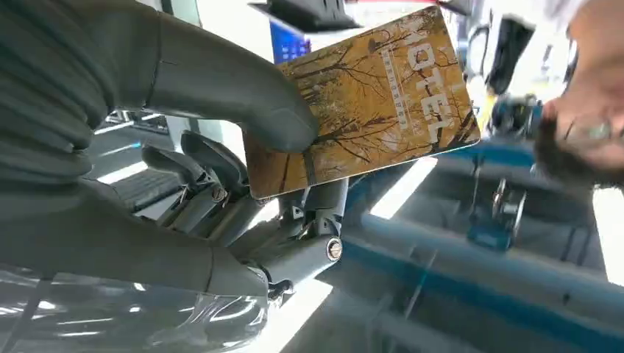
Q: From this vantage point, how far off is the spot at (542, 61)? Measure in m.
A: Depth: 1.56 meters.
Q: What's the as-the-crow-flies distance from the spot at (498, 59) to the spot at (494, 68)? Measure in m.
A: They're about 0.05 meters apart.
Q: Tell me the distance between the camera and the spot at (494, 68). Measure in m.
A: The camera is 1.70 meters from the spot at (494, 68).
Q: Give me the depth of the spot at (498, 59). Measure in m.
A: Approximately 1.67 meters.
